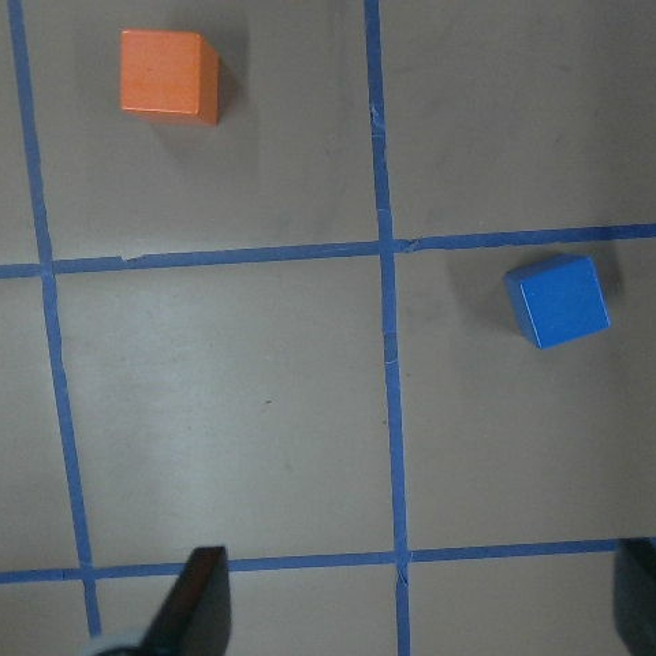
Set the gripper width for the blue block seen at (556, 299): how wide is it? Give it in m. No need to be exact. Digits only.
0.06
Estimate depth: the blue block seen at (556, 299). Give it in m. No need to be exact. Digits only.
0.41
